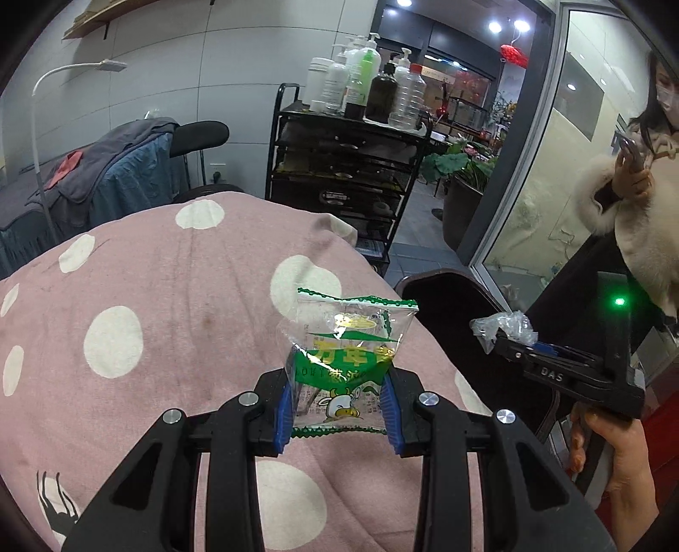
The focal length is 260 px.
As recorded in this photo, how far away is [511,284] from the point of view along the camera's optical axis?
1448 mm

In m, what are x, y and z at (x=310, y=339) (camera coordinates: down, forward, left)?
(0.022, 0.102, 0.012)

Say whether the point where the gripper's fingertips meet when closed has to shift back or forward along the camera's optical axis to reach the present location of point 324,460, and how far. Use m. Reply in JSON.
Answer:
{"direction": "forward", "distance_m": 0.023}

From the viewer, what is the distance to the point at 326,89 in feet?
1.733

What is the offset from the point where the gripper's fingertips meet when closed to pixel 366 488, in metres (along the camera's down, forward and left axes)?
(0.100, 0.002, -0.018)

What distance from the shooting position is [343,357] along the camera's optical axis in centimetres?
9.8

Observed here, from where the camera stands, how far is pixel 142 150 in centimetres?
57.9

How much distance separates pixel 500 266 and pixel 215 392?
73.70 inches

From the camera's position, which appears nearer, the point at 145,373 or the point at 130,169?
the point at 145,373

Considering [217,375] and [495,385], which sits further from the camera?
[495,385]

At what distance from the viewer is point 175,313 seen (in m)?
0.196

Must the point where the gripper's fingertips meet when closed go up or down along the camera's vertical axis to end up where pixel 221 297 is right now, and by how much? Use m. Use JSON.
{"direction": "up", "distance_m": 0.023}

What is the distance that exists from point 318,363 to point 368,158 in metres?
0.552

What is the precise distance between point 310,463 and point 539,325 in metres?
0.678

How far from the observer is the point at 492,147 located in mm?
3186

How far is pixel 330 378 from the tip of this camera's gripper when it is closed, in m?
0.037

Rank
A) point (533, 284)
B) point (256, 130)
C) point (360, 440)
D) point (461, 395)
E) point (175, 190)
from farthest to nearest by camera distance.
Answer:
point (533, 284), point (256, 130), point (175, 190), point (461, 395), point (360, 440)

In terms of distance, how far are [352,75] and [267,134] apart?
2.220ft

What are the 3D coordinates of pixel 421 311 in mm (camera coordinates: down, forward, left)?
(50, 451, -145)

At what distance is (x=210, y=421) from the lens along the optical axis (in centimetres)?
7.2

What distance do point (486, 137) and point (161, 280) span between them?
4.646 m

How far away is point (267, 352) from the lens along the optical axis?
200mm

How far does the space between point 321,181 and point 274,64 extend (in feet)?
2.568

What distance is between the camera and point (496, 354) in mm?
389

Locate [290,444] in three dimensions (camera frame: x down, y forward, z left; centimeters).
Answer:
(11.8, 16.3, 3.6)

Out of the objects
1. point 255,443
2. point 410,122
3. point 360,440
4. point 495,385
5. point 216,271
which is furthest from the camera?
point 410,122

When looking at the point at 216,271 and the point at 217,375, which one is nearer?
the point at 217,375
